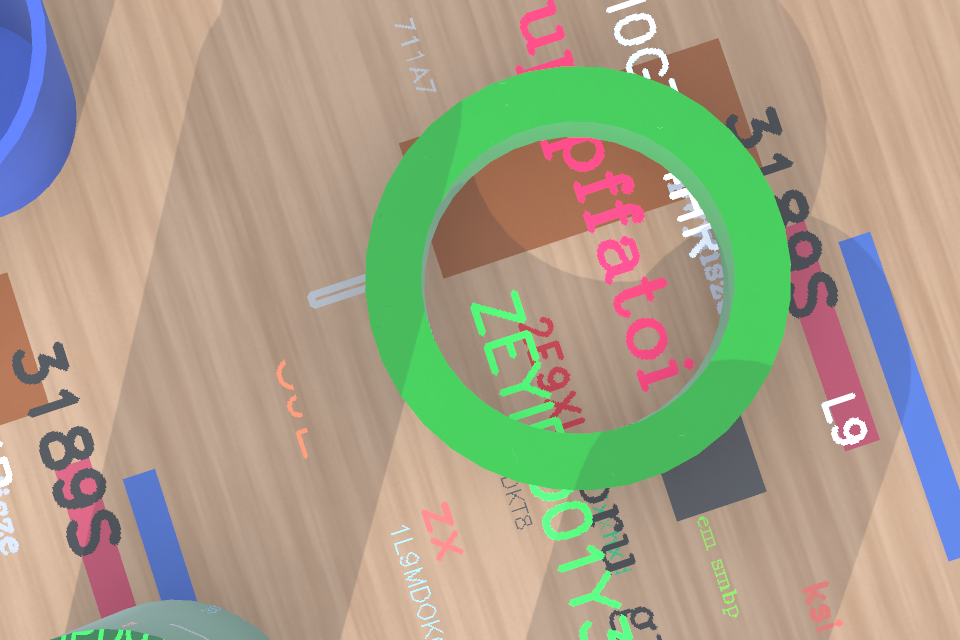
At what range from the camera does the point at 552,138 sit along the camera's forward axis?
52.5cm

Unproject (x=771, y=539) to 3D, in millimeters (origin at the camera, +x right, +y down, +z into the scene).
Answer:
(73, 55, 518)

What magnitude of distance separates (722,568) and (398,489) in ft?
0.275

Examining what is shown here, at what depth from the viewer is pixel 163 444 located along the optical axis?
1.708 feet

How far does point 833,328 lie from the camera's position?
522 mm

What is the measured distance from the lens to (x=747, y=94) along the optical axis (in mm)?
526

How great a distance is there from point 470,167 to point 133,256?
0.090 m

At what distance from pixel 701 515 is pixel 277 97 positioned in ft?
0.496

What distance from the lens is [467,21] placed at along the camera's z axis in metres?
0.528

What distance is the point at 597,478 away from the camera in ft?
1.626

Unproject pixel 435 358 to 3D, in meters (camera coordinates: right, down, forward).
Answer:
(-0.011, 0.009, 0.498)

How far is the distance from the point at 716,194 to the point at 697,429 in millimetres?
57

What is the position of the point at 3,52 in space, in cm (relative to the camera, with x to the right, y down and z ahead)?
(-12.1, -6.8, 52.4)

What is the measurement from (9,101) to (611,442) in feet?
0.575

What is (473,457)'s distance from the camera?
0.496 meters

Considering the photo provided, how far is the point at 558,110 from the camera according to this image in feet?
1.646

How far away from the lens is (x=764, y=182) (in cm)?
50.0

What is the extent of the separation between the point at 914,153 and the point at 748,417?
8.0cm
